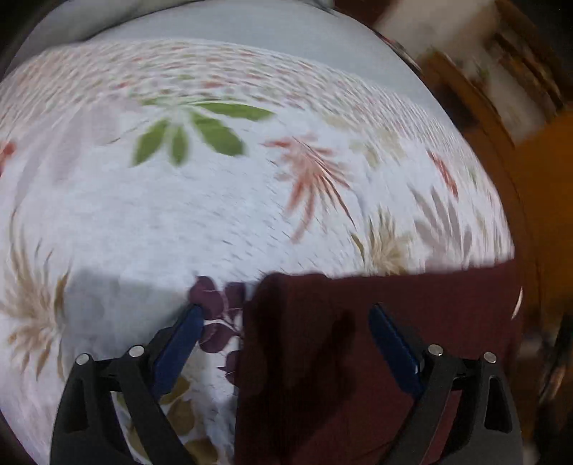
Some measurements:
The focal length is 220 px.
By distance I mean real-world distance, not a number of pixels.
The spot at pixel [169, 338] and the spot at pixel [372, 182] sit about 21.9 cm from each other.
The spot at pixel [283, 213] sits 15.5 cm from the camera.
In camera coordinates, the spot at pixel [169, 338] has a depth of 7.6 cm.
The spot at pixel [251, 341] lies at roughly 11.2 cm from the camera.
